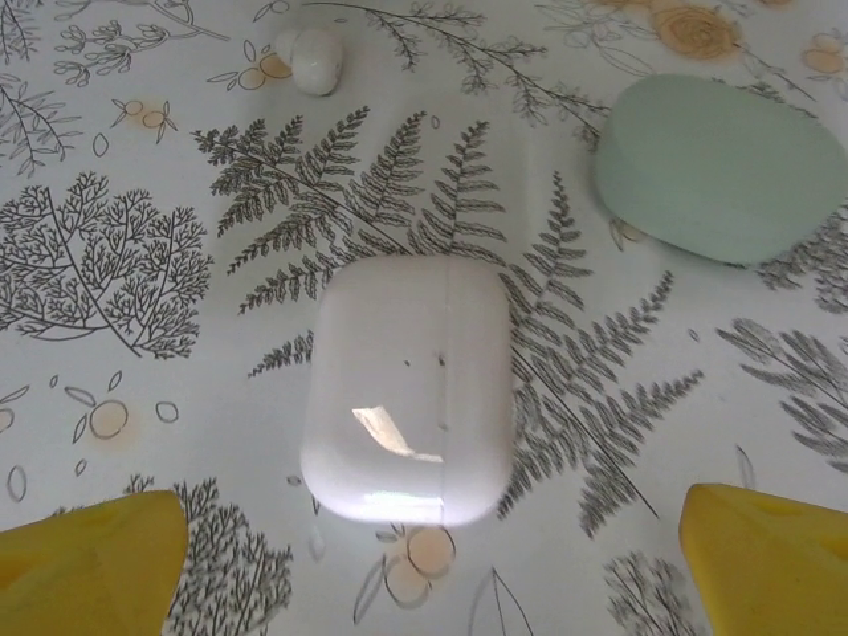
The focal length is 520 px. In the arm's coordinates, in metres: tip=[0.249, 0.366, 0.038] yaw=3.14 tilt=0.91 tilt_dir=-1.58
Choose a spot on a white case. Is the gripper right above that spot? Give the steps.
White case: pixel (408, 388)
Spot straight below the gripper: (433, 519)
Error right in the picture ≈ -0.005 m
Error up in the picture ≈ 0.027 m
Picture right, in the arm's axes = (cos(yaw), sin(yaw)) = (cos(3.14), sin(3.14)) = (-1.000, 0.002)
Picture up, in the arm's axes = (-sin(yaw), cos(yaw)) = (-0.002, -1.000)
Move = error right · picture right + error up · picture up = -0.005 · (-1.000, 0.002) + 0.027 · (-0.002, -1.000) = (0.005, -0.027) m
New position = tip + move = (0.249, 0.366) + (0.005, -0.027) = (0.254, 0.339) m
Distance to move = √(0.005² + (-0.027)²) = 0.027 m
Lined up (within 0.02 m)? 0.027 ≥ 0.02, so no
